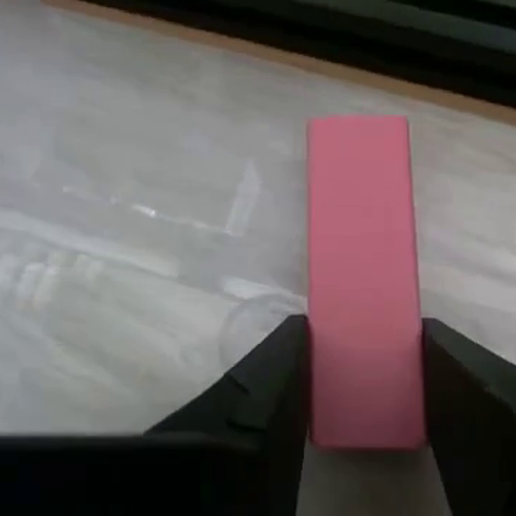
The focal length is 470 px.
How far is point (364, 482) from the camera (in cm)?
10.3
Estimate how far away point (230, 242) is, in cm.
11.8
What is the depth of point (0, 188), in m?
0.124
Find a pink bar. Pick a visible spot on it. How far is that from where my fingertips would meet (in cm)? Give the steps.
Where the fingertips would meet: at (361, 338), depth ≈ 10.9 cm
Pink bar: at (357, 258), depth ≈ 10.1 cm
Forward = object depth − fingertip depth = 10.1 − 10.9 = -0.8 cm
Right of the fingertips ≈ -0.2 cm
Down from the fingertips ≈ -1.9 cm
Straight-line distance = √(forward² + right² + down²) = √((-0.8)² + (-0.2)² + (-1.9)²) = 2.1 cm
